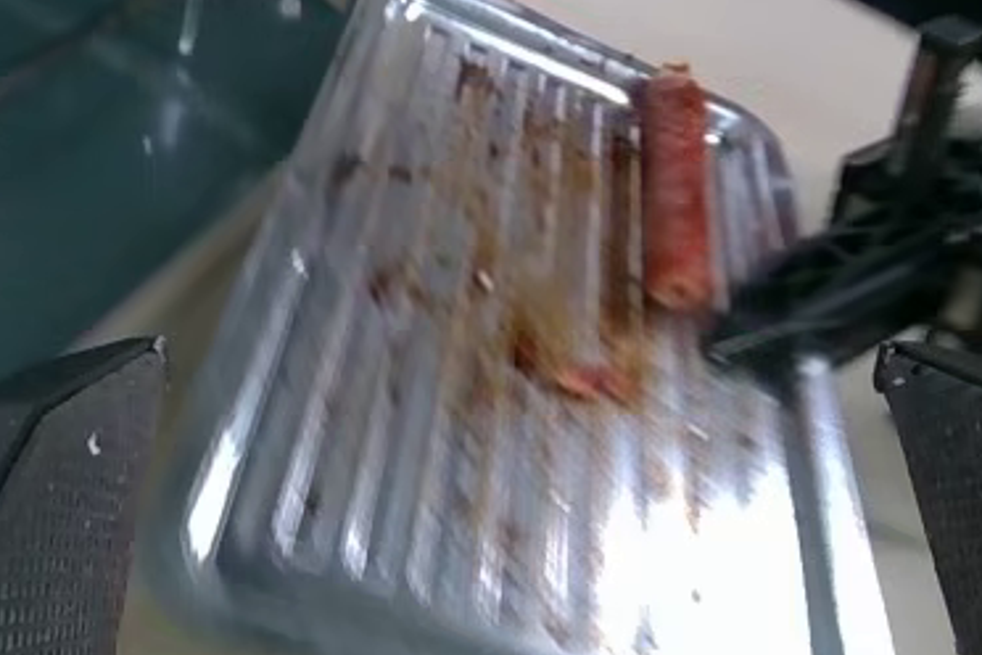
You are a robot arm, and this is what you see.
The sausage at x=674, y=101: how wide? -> The sausage at x=674, y=101: about 1.8cm.
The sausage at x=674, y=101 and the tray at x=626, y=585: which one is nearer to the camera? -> The tray, by the look of it.
